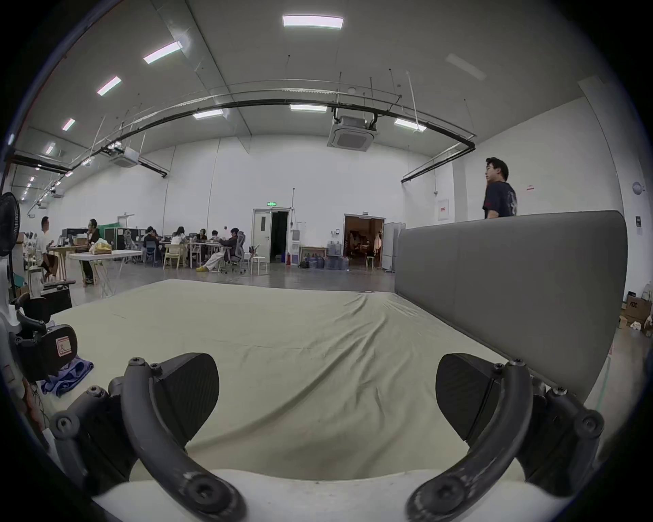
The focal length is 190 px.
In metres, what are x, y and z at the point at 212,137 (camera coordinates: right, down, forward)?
(-4.785, -5.193, 6.101)

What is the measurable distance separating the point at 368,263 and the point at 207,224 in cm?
678.7

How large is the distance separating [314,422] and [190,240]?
20.438 ft

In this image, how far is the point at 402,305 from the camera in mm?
1155

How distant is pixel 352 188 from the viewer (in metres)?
7.137

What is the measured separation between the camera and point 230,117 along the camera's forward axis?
14.521 feet

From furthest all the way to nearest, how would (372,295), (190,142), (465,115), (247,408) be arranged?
(190,142)
(465,115)
(372,295)
(247,408)

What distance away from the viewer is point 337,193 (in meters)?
7.096

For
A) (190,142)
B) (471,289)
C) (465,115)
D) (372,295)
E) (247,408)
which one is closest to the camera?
(247,408)

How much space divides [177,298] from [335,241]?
21.406ft

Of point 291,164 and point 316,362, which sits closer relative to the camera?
point 316,362

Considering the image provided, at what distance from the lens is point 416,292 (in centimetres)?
114.2

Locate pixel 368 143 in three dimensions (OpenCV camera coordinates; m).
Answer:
(0.974, -2.737, 3.888)

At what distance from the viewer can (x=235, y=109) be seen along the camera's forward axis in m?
4.534

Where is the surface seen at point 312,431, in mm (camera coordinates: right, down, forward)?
(-27, 328, 277)

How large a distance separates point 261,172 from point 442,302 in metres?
7.552

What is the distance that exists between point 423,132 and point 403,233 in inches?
267.70

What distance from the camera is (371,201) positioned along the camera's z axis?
726.1 cm

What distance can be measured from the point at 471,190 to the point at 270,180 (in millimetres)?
7924

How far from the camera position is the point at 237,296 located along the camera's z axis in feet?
3.748

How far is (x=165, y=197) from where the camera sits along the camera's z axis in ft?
20.472

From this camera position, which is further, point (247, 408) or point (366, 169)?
point (366, 169)

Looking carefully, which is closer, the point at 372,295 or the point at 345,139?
the point at 372,295
